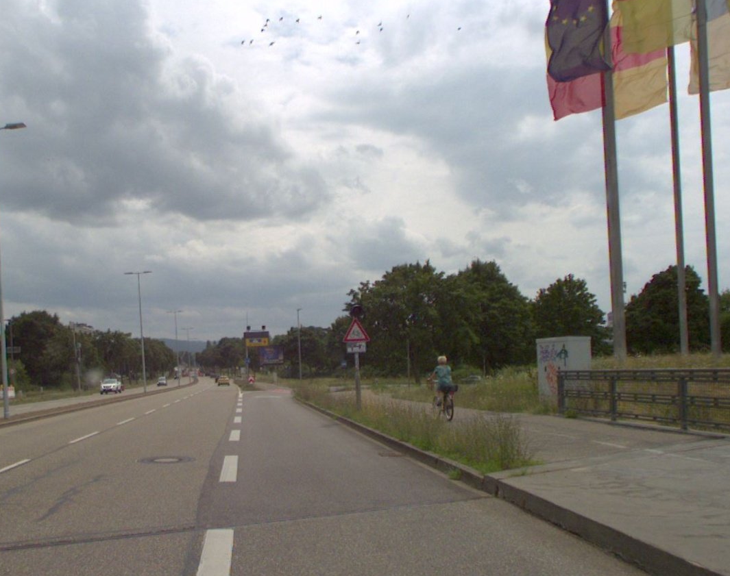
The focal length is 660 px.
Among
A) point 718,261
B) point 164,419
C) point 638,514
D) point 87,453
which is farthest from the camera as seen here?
point 718,261

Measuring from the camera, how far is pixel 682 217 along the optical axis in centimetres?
3536

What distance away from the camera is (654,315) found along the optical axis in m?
81.4

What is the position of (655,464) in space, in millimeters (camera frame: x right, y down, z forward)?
(3462, 2216, 9211)

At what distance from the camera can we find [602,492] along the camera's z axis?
7439 mm

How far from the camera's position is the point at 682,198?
35.4 metres

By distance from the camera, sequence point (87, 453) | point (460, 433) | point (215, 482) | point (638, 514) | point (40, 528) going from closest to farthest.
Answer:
point (40, 528), point (638, 514), point (215, 482), point (460, 433), point (87, 453)

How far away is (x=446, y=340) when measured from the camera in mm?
68778

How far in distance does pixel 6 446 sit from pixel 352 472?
850 centimetres

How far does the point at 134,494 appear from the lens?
7727mm

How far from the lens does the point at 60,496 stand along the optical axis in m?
7.55

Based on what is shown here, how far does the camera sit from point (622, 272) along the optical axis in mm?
30323

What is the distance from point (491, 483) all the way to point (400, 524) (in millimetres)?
2165

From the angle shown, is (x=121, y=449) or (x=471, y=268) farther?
(x=471, y=268)

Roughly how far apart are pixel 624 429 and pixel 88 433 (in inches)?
492

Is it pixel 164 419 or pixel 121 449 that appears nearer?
pixel 121 449

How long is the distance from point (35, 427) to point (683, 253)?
29674 millimetres

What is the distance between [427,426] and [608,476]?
4247 millimetres

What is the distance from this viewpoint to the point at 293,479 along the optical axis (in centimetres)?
937

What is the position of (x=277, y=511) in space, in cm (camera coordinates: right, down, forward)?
(-95, 238, 696)

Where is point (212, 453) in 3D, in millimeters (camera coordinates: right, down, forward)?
(-2927, 3112, 12156)

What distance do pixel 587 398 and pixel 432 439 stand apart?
19.0 feet
